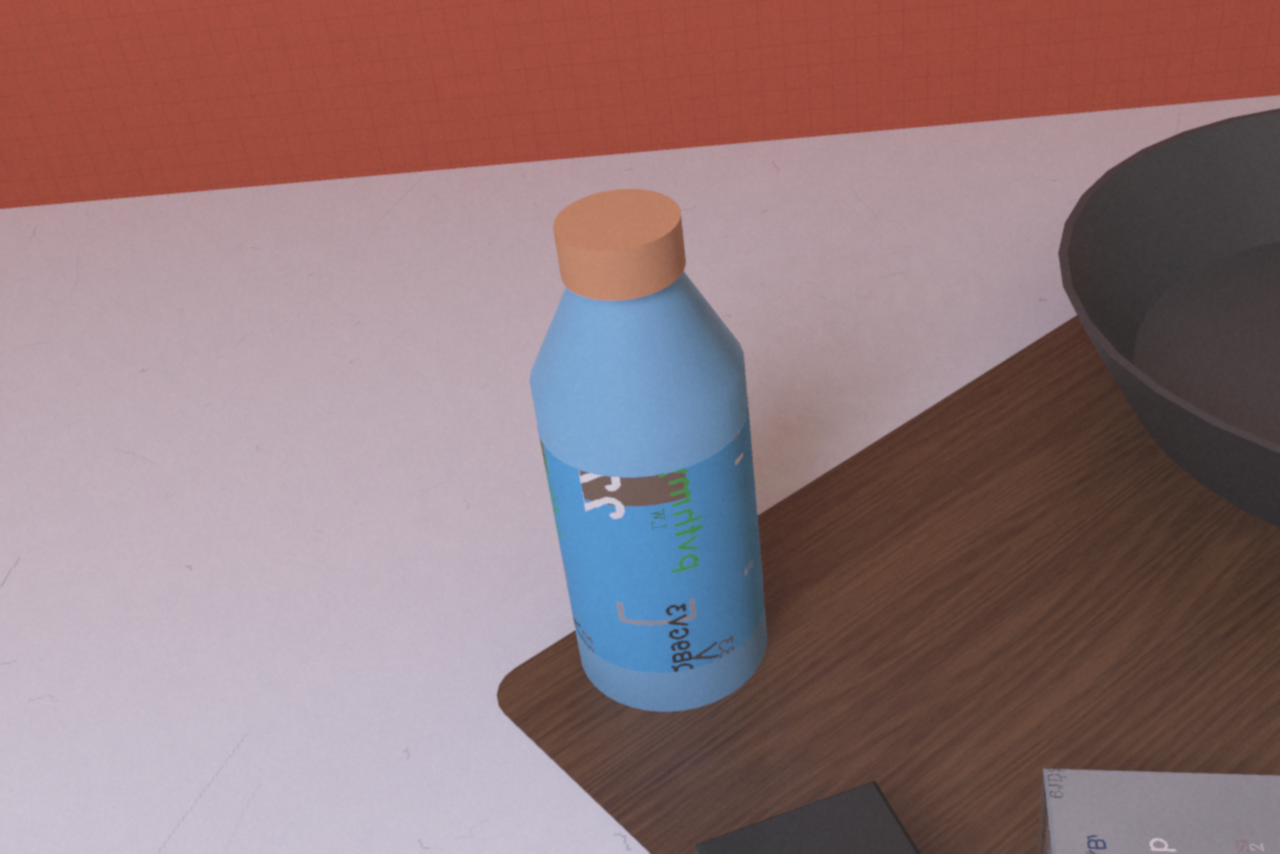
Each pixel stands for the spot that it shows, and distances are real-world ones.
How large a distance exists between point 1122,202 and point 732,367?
235 mm

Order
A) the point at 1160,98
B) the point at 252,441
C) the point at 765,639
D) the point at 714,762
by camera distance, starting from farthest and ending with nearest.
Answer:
the point at 1160,98 → the point at 252,441 → the point at 765,639 → the point at 714,762

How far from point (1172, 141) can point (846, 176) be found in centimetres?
14.8

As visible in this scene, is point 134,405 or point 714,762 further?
point 134,405

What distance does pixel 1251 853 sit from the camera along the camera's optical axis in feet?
1.016

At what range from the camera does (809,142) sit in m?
0.674

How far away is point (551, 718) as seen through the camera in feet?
1.321

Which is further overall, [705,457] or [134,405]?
[134,405]

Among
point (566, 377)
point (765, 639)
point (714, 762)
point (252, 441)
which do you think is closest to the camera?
point (566, 377)

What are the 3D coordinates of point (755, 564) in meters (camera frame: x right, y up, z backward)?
(0.031, -0.037, -0.392)

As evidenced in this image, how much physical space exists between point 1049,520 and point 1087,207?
0.126 m

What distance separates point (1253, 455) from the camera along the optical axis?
402mm

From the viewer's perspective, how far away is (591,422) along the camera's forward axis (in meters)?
0.346

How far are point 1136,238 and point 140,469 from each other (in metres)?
0.365

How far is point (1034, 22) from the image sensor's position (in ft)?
2.759

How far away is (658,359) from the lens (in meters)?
0.342

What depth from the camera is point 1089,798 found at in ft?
1.068

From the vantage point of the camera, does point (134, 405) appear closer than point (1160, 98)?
Yes

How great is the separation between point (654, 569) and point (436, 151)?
58.2cm

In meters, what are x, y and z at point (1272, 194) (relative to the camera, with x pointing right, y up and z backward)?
(0.237, 0.087, -0.550)

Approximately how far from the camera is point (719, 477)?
1.185 ft

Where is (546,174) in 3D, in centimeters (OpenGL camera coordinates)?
(-4.3, 11.6, -67.7)

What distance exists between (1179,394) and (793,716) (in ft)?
0.607
